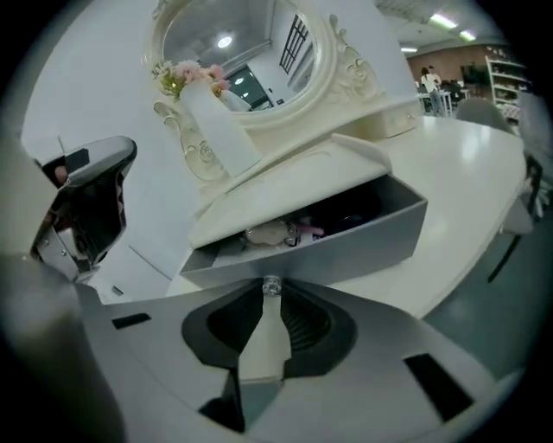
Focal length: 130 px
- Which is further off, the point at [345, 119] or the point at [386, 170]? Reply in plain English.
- The point at [345, 119] is further away.
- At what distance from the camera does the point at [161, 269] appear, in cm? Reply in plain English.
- Somewhere near 53.3 cm.
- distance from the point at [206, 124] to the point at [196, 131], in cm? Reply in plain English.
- About 8.7 cm, straight-line.
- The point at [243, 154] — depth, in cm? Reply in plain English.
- The camera is 27.2 cm from the point at [243, 154].
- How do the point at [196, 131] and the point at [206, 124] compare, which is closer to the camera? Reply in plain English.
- The point at [206, 124] is the nearer one.
